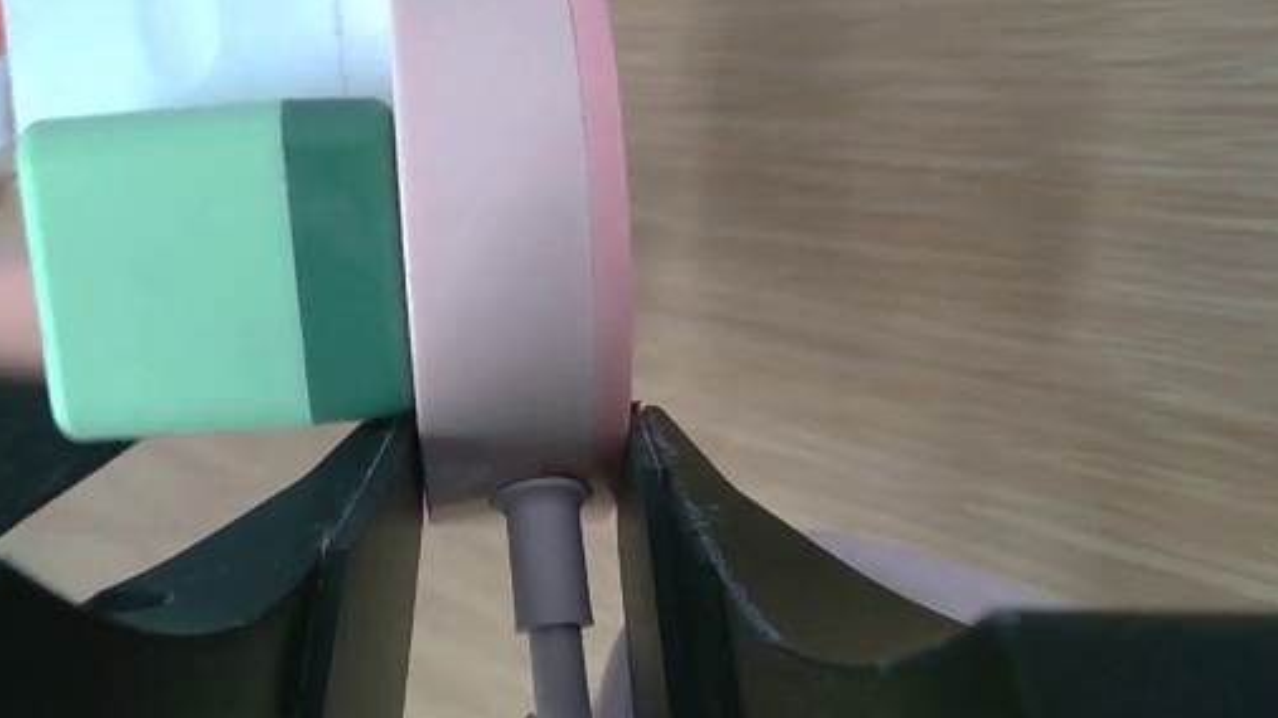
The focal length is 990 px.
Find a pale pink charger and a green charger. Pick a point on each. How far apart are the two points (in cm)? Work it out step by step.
Pale pink charger: pixel (512, 142), depth ≈ 12.0 cm
Green charger: pixel (215, 248), depth ≈ 12.0 cm
Offset across the image ≈ 3.8 cm
Depth offset = 12.0 - 12.0 = 0.0 cm
Straight-line distance = √(offset across the image² + depth offset²) = √(3.8² + 0.0²) = 3.8 cm
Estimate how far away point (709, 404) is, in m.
0.273
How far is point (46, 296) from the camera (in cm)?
12.0
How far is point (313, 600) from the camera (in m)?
0.082
